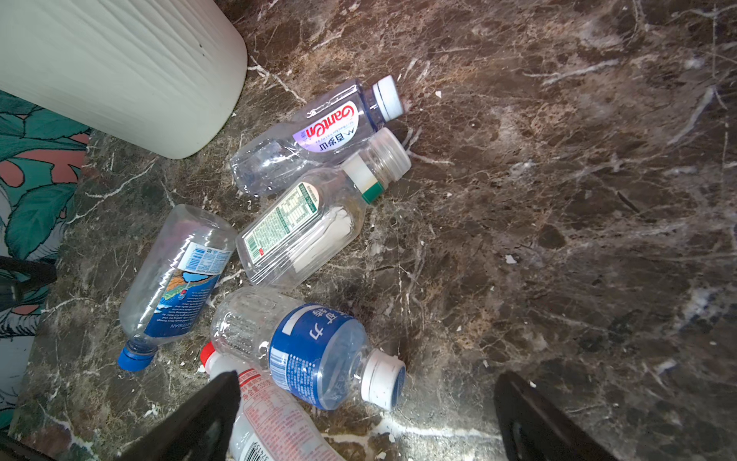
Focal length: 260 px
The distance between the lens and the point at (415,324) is 21.1 cm.
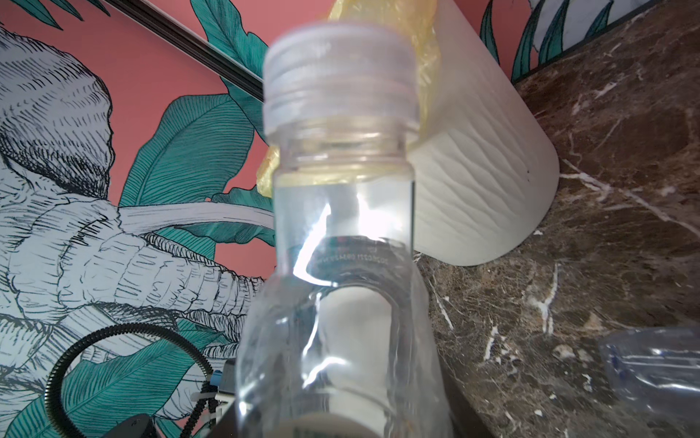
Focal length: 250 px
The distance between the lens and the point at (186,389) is 53.4 cm.
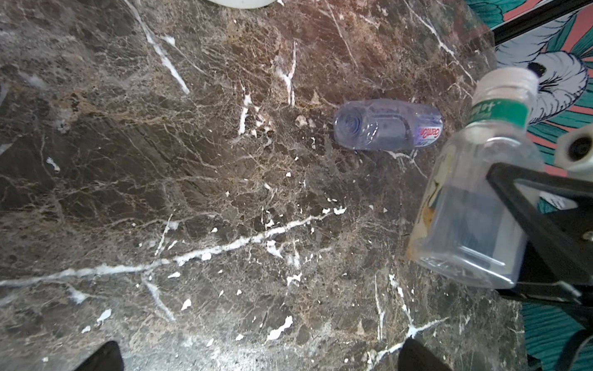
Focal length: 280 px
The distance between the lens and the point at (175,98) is 21.7 cm.
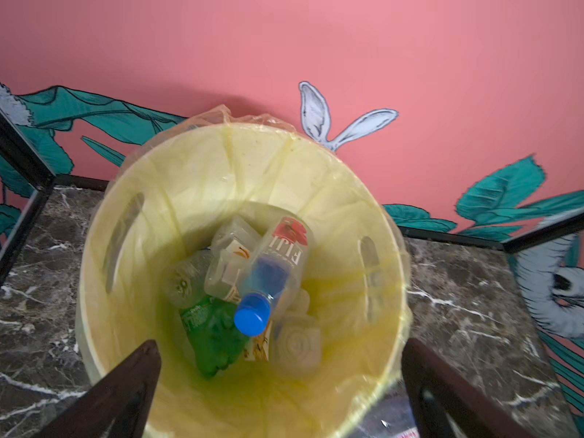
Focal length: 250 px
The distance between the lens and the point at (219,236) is 36.3 cm.
